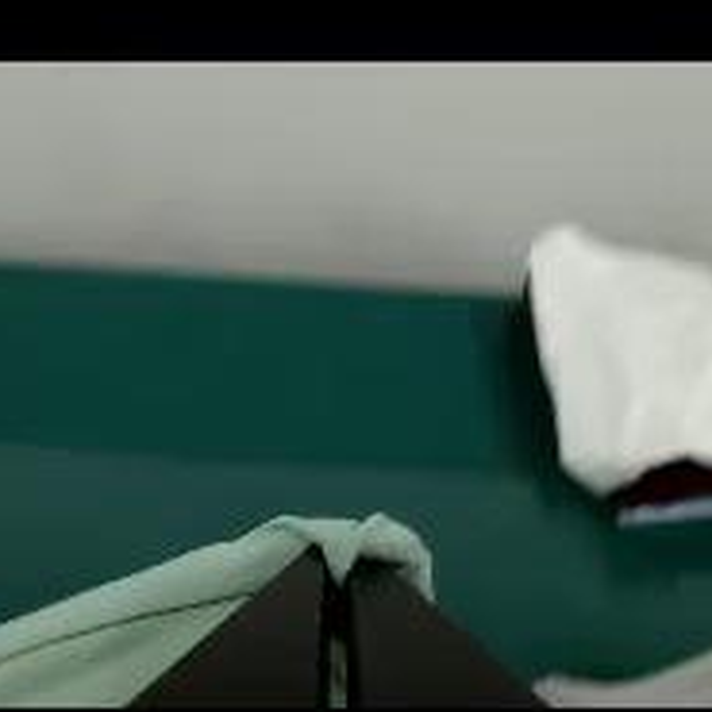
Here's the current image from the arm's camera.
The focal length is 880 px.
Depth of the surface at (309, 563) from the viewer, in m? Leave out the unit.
0.150
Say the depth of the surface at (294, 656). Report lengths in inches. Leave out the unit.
4.5
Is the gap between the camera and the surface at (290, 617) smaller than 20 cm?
yes
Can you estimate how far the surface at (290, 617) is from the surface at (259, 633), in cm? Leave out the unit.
0.7
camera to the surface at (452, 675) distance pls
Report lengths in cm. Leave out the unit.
10.8
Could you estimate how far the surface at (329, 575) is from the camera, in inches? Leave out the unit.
5.7
